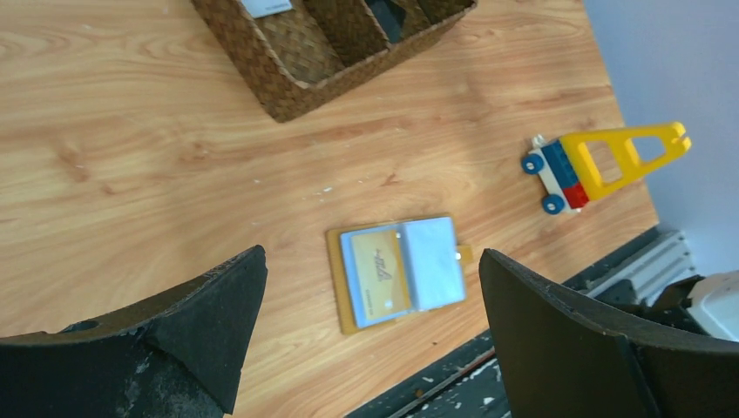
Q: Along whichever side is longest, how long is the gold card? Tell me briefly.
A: It's about 0.084 m long.
